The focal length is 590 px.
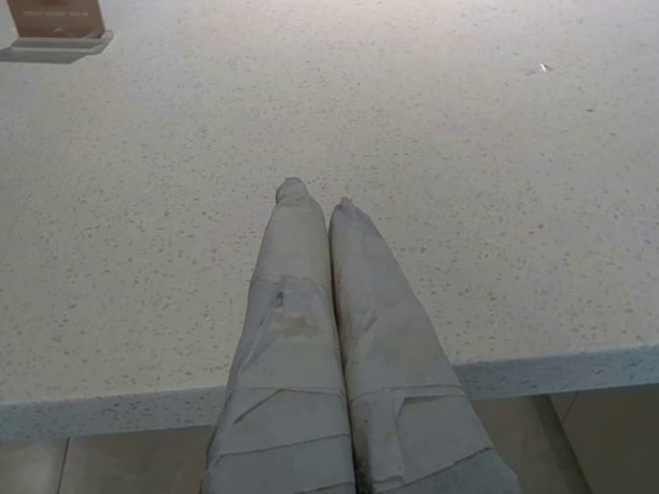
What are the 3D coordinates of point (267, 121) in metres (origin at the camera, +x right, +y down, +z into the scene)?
(-0.051, -0.101, 0.485)

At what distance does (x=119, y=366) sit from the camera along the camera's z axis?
31.1 cm

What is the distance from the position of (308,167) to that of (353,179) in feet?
0.117

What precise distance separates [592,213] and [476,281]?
0.105 m

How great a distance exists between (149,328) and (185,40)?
1.230 ft

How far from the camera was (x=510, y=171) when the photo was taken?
17.28 inches

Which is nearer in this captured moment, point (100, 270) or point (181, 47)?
point (100, 270)

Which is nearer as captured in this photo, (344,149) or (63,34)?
(344,149)

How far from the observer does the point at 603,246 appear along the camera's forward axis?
1.268 feet

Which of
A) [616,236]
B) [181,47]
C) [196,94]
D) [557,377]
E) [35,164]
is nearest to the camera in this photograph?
[557,377]

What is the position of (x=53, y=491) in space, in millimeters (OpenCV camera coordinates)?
(-540, 480, 1108)

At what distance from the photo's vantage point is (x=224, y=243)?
1.253ft

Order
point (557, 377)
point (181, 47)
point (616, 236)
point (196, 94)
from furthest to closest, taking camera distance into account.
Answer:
1. point (181, 47)
2. point (196, 94)
3. point (616, 236)
4. point (557, 377)

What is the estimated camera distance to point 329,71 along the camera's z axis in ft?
1.796

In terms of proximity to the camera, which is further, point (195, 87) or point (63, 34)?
point (63, 34)

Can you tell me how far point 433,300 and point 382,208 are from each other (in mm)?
85

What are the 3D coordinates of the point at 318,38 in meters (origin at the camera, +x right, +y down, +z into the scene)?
(-0.012, -0.206, 0.598)

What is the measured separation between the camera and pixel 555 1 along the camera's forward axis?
65.7 centimetres

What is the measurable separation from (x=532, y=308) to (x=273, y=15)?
439 mm

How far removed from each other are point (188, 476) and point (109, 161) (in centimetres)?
87.6

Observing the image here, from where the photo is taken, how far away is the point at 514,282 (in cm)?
36.2

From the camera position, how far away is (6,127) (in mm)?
482

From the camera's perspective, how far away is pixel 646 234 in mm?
394
